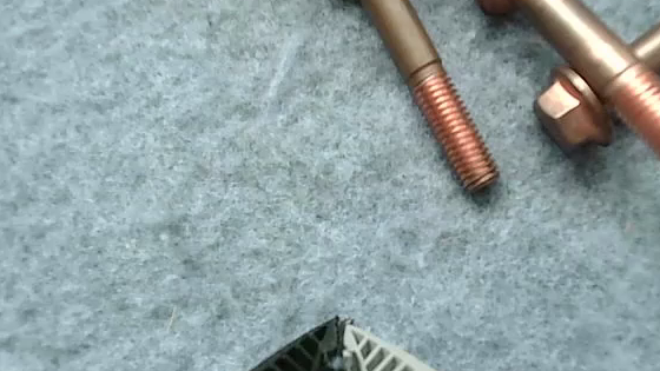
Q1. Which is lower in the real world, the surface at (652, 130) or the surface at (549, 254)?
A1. the surface at (549, 254)

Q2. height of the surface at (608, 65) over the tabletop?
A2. about 20 mm

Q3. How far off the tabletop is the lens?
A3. about 126 mm

